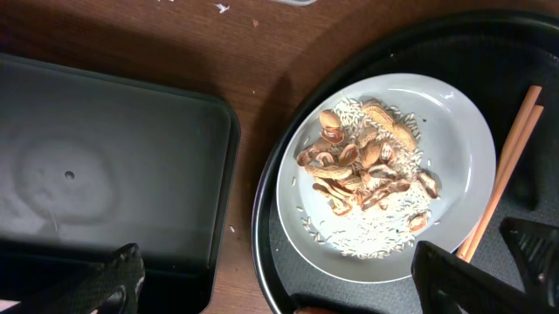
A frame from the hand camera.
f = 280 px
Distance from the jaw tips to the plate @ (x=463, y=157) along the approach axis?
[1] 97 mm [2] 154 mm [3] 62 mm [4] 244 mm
2

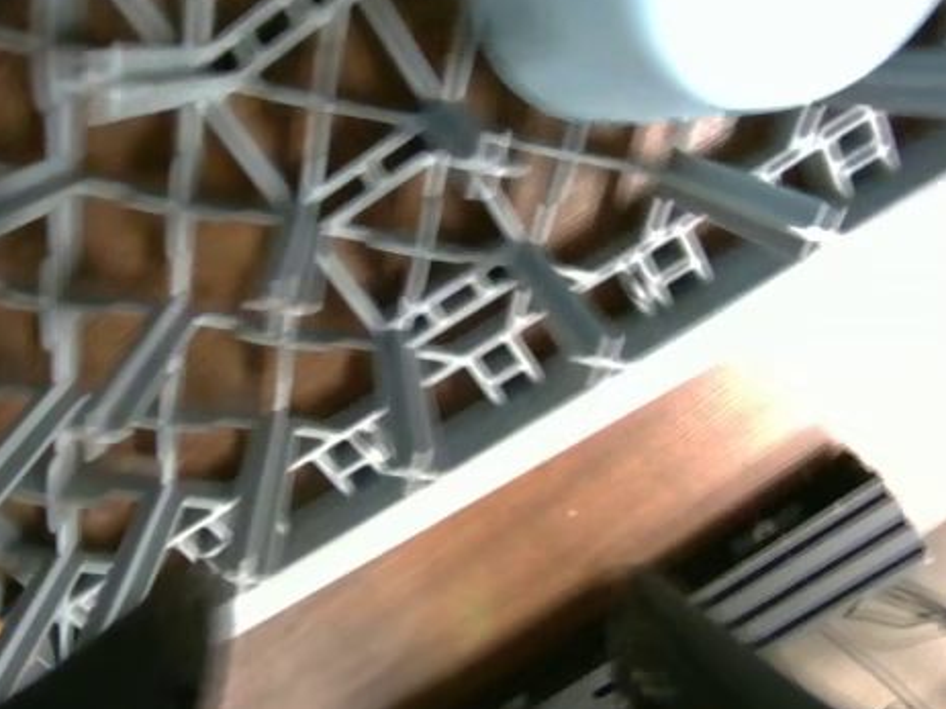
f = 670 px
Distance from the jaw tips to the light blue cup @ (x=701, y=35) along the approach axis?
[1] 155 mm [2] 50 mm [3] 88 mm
2

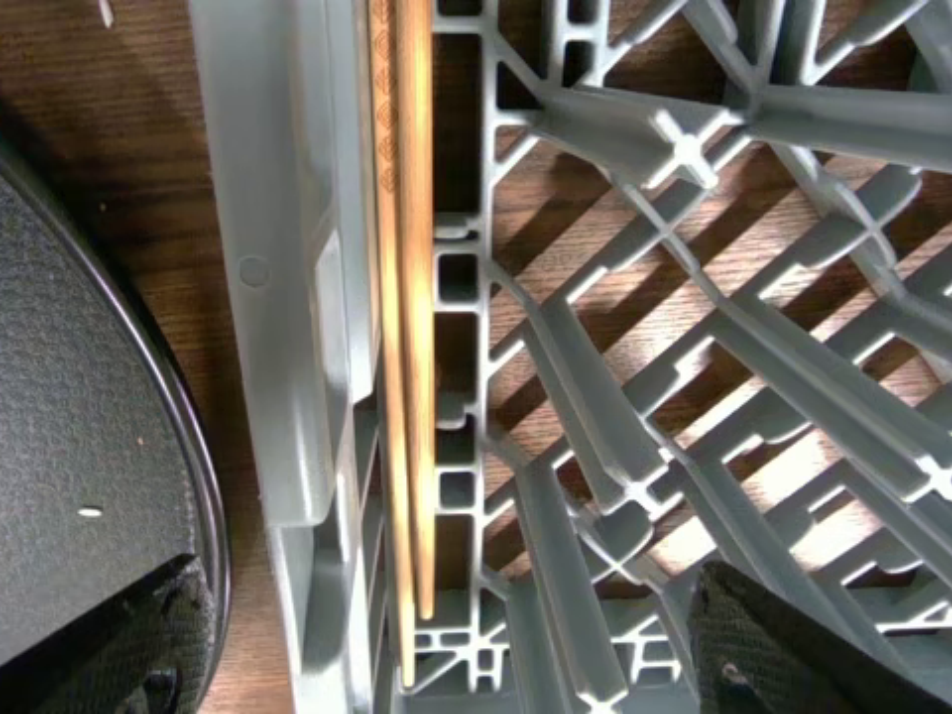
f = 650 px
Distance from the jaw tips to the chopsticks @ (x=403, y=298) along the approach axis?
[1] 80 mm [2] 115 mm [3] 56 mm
1

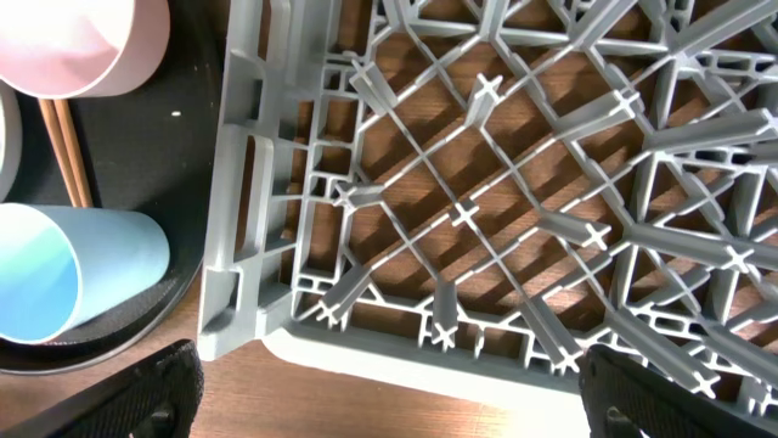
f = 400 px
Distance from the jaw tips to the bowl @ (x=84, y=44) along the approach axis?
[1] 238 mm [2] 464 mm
1

